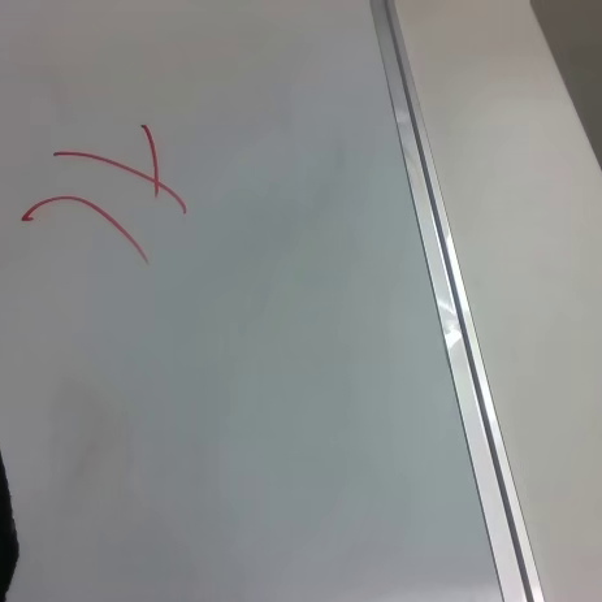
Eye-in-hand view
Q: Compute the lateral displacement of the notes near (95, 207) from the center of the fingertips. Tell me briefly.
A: Best guess: 135 mm left.
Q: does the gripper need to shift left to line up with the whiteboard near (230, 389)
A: yes
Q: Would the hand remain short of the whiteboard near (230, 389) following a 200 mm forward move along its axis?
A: yes
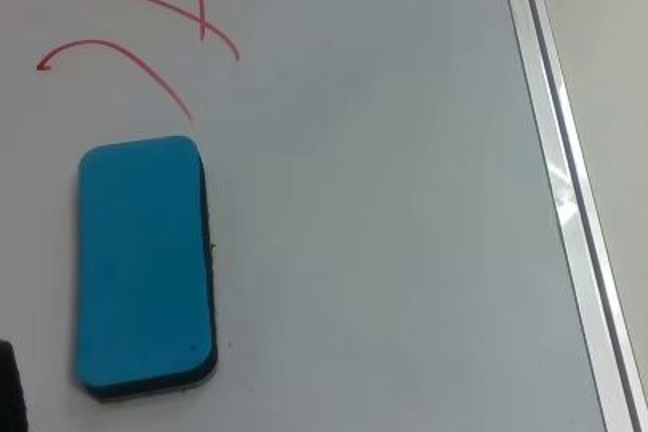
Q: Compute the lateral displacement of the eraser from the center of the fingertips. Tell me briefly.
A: Best guess: 105 mm left.
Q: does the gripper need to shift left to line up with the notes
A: yes
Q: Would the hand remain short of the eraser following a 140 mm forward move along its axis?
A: yes
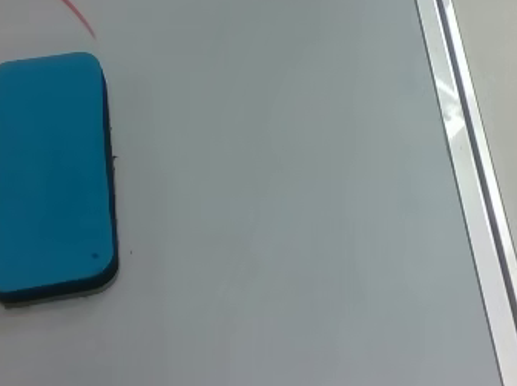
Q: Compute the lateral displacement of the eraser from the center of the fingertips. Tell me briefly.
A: Best guess: 104 mm left.
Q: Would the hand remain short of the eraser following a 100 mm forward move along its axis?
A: yes
